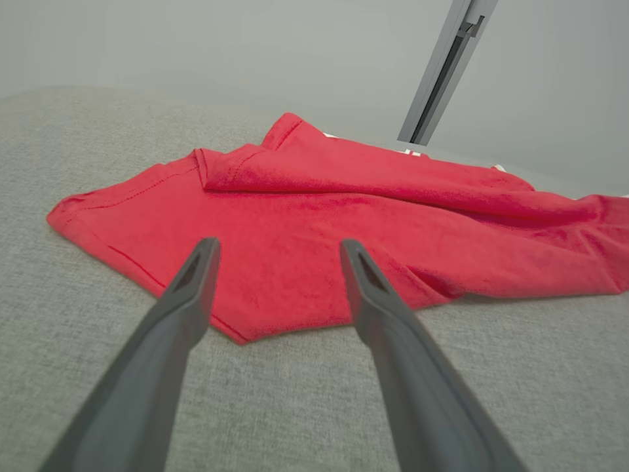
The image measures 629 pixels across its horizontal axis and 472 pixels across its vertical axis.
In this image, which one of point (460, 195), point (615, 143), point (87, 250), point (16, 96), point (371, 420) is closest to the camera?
point (371, 420)

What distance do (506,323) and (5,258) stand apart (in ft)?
0.925

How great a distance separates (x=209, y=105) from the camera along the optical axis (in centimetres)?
37.8

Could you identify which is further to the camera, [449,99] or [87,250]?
[449,99]

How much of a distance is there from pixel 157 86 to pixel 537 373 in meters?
0.752

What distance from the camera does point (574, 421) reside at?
0.161 meters

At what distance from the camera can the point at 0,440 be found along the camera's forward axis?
10.5cm

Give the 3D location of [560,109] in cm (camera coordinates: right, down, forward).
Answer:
(49.7, -25.5, 66.2)

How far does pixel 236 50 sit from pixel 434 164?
494 millimetres

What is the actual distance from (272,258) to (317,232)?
0.130 ft

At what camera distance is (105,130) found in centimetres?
28.0

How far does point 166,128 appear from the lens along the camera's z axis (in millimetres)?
302

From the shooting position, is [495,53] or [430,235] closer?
[430,235]

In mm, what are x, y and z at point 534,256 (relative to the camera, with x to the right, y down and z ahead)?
(142, 13, 216)

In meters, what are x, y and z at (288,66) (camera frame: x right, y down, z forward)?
(-0.050, -0.331, 0.615)

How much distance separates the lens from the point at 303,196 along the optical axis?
0.745 feet

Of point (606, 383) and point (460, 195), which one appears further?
point (460, 195)

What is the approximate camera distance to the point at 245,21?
0.566 meters

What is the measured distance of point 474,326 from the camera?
18.9 centimetres

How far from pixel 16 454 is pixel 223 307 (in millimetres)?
92

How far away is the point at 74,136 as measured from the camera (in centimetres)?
26.1

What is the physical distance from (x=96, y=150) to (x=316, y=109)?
49.8 centimetres

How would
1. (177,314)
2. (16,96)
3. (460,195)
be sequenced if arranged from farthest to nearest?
(16,96), (460,195), (177,314)
